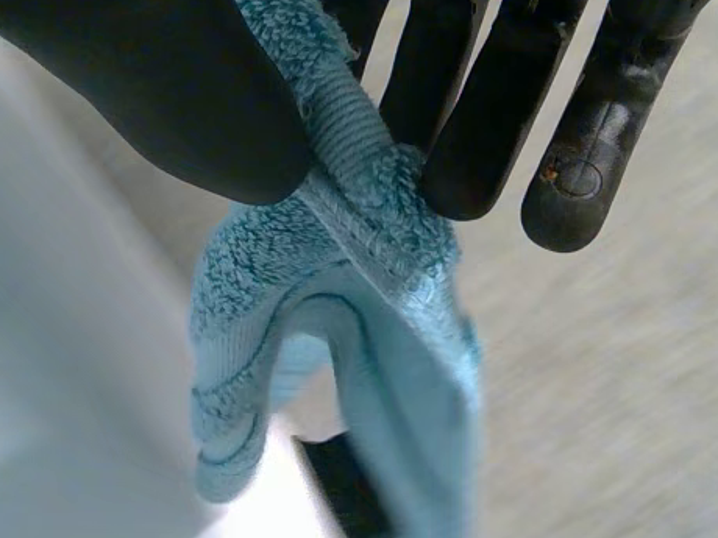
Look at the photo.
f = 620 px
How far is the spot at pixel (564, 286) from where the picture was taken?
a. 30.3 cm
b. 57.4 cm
b.

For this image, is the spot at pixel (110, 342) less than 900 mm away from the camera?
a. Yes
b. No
a.

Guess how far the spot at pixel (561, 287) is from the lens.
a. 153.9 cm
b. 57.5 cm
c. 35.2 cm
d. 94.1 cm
b.

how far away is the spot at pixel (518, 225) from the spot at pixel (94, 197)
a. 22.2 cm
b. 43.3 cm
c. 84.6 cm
b.

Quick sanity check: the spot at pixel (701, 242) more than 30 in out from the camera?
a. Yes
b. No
b.

